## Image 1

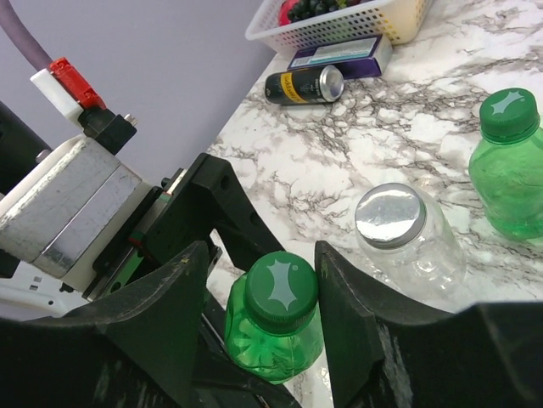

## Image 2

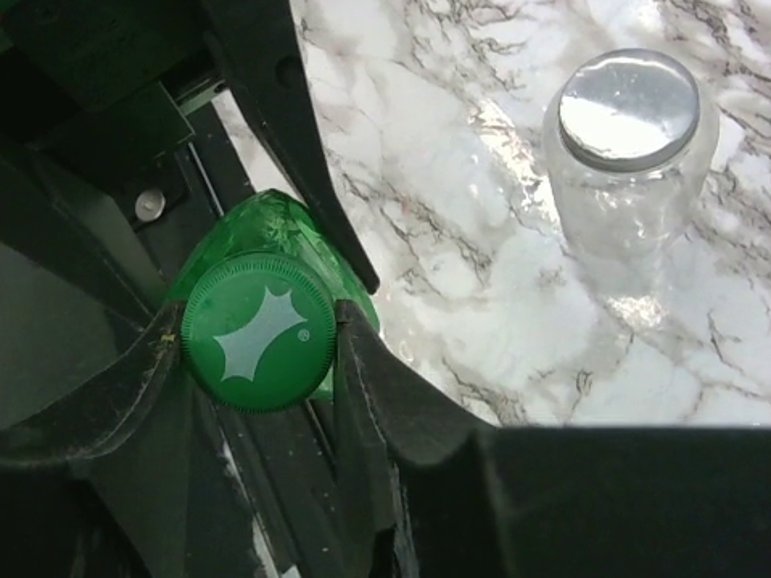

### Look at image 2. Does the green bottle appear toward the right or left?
left

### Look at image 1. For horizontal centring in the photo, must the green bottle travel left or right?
left

